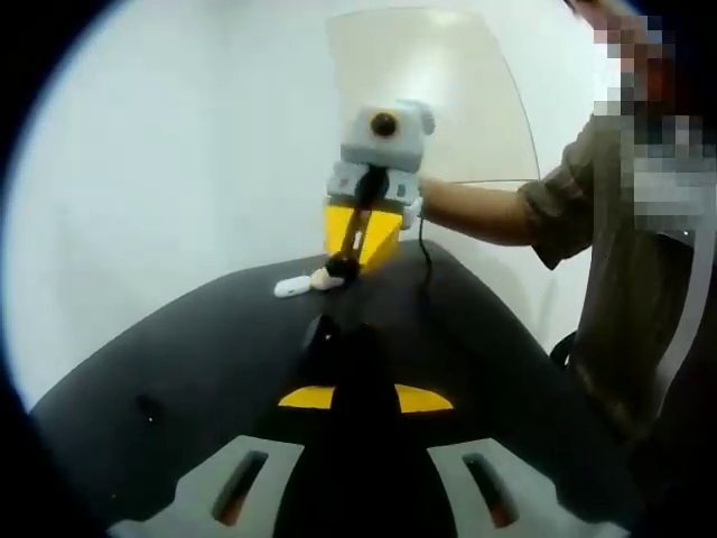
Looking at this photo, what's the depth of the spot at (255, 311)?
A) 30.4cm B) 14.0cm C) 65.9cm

A) 30.4cm

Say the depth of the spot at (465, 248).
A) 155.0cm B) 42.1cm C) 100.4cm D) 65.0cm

D) 65.0cm

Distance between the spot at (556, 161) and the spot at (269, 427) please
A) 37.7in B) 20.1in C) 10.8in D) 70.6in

A) 37.7in

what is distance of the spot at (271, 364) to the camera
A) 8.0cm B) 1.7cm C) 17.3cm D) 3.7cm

C) 17.3cm

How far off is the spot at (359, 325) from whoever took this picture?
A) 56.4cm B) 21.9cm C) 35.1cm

B) 21.9cm

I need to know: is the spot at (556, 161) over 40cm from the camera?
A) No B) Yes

B) Yes

